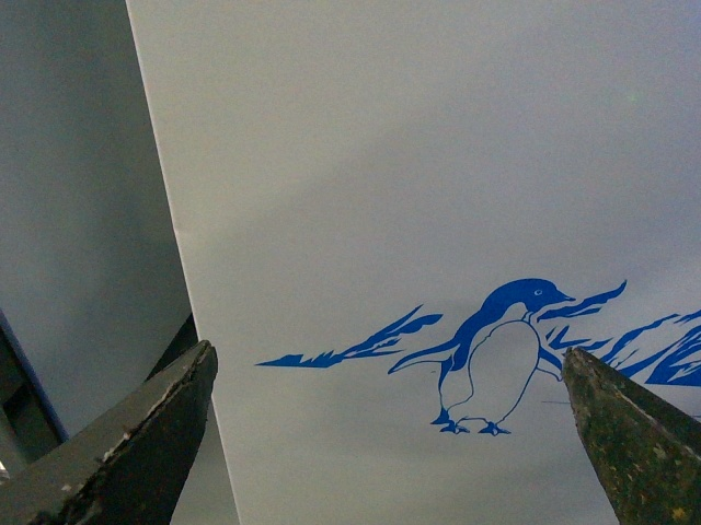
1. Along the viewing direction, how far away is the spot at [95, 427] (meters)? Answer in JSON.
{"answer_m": 0.070}
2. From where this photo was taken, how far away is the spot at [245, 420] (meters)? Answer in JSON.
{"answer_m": 0.295}
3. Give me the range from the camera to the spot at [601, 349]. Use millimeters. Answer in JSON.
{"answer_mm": 250}
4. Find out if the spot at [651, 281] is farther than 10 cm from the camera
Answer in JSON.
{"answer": true}
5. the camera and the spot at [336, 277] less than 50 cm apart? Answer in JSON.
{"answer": true}
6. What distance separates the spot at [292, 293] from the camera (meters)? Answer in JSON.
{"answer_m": 0.239}
